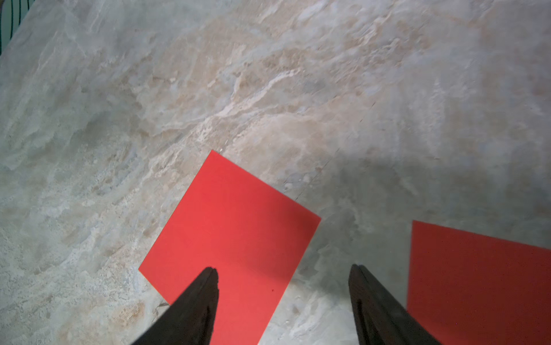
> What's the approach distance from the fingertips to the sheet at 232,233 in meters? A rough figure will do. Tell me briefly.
It's 0.06 meters.
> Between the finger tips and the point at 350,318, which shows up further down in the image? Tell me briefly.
The point at 350,318 is further down in the image.
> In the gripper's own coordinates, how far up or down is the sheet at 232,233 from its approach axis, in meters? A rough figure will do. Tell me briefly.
Shift 0.03 meters down.
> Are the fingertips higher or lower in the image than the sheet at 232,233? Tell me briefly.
In the image, the fingertips appear lower than the sheet at 232,233.
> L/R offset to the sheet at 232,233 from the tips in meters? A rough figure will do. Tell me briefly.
I'd say 0.04 meters to the left.
